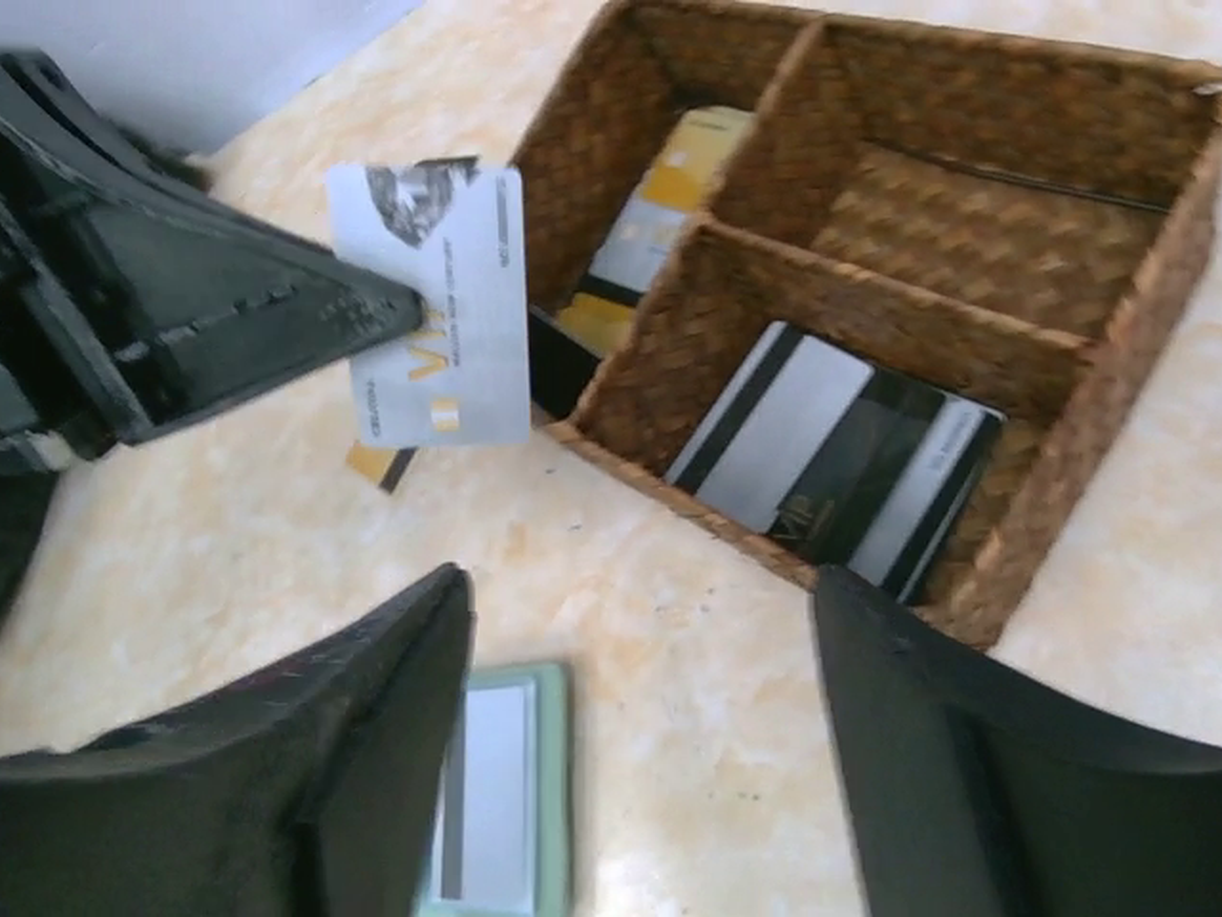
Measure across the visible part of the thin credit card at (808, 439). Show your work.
Actual size: about 11.0 cm
Opposite edges: (720, 395), (958, 514)
Size in pixels = sqrt((958 - 720)^2 + (514 - 395)^2) = 266 px
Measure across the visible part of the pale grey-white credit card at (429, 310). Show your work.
Actual size: about 8.3 cm
Opposite edges: (423, 163), (435, 446)
Size in pixels = sqrt((435 - 423)^2 + (446 - 163)^2) = 283 px
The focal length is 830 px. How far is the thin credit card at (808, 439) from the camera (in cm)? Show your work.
Distance = focal length * actual size / size in pixels = 830 * 11.0 / 266 = 34.3 cm
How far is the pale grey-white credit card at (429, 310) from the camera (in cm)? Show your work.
Distance = focal length * actual size / size in pixels = 830 * 8.3 / 283 = 24.3 cm
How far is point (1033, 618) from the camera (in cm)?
28.7
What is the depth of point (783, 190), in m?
0.34
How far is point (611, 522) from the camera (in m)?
0.38
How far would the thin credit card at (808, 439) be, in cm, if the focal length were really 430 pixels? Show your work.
Distance = focal length * actual size / size in pixels = 430 * 11.0 / 266 = 17.8 cm
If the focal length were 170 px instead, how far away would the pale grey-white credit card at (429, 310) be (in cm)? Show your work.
Distance = focal length * actual size / size in pixels = 170 * 8.3 / 283 = 5.0 cm
